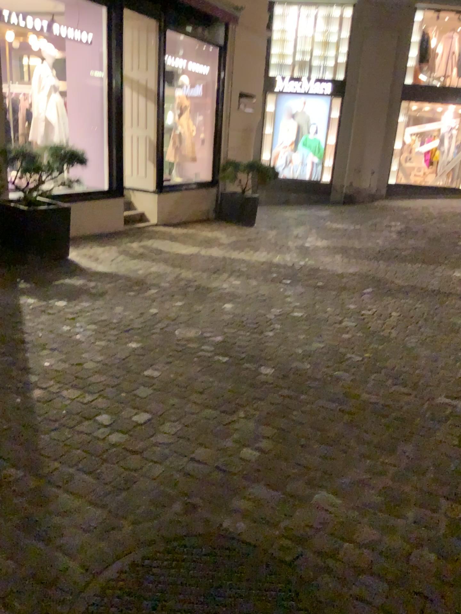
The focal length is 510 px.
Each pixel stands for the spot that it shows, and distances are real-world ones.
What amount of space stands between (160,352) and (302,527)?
5.74ft

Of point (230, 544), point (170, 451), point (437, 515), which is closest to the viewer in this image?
point (230, 544)

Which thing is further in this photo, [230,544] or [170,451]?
[170,451]

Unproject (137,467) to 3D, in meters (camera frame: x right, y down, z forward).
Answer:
(-0.38, 0.68, 2.07)

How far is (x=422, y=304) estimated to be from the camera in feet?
15.0

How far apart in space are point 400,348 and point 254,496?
197cm

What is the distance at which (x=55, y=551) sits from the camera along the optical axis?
1617mm

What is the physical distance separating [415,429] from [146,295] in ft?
9.42

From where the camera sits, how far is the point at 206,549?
165cm

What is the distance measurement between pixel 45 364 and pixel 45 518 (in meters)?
1.41

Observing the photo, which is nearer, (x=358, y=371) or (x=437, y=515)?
(x=437, y=515)

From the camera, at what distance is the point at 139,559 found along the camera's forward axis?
1.60 meters

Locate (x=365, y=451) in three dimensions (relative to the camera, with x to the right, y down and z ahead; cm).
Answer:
(60, 67, 225)

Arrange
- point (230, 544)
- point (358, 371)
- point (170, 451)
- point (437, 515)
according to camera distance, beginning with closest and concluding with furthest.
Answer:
point (230, 544) → point (437, 515) → point (170, 451) → point (358, 371)

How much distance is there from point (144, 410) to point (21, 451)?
0.60 m

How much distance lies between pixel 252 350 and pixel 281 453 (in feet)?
4.04

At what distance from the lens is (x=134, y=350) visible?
10.9 feet

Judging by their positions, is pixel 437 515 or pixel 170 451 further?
pixel 170 451

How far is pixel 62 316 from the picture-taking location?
3955mm

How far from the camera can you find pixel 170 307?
433cm

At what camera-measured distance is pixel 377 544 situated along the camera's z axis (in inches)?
66.3

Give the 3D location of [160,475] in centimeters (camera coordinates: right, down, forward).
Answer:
(-27, 70, 202)

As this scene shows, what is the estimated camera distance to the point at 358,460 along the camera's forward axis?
2.17 meters
